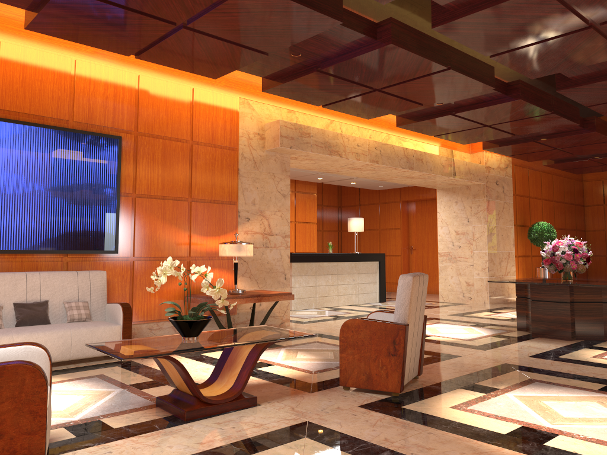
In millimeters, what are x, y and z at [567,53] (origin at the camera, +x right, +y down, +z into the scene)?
(2838, -1651, 5646)

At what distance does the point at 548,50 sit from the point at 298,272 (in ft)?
21.2

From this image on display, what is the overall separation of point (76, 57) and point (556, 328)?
275 inches

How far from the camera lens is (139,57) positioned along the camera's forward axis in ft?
19.0

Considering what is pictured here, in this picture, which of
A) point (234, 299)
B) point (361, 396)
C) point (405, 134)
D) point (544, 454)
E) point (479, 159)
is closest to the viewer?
point (544, 454)

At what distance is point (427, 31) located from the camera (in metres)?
7.20

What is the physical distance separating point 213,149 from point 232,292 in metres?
2.10

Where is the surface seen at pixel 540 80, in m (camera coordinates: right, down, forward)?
(4.17, -2.21, 9.24)

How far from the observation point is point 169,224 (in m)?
6.95

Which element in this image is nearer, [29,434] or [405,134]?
[29,434]

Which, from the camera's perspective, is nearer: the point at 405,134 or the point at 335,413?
the point at 335,413

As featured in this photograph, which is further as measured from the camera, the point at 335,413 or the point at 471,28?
the point at 471,28

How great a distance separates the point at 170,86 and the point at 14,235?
9.00 feet

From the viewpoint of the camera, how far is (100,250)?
6.26m

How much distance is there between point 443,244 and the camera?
41.9 feet

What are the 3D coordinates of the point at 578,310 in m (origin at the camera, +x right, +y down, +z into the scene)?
(3.63, 1.37, 6.93)

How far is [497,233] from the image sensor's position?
12.3 meters

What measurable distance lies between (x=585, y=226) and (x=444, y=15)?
14.4 meters

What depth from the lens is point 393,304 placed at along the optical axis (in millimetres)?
11854

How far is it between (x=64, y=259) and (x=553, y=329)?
6238mm

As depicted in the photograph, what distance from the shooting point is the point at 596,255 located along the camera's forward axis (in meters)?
16.6

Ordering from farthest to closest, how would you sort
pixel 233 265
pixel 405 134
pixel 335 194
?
pixel 335 194, pixel 405 134, pixel 233 265

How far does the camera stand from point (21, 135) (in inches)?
227
